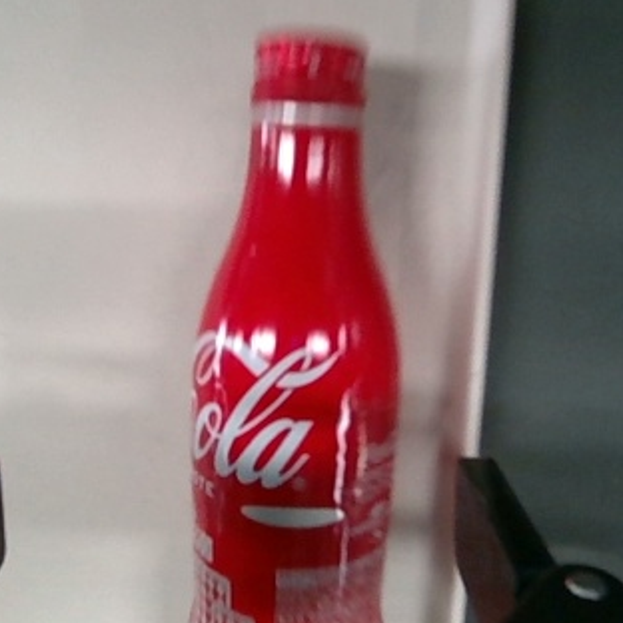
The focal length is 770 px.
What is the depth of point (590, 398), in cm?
21.7
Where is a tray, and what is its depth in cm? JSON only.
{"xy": [4, 6], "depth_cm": 23.7}
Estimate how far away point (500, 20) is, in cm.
21.4
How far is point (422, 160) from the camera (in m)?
0.22
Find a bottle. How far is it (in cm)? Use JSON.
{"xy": [296, 338], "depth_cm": 17.3}
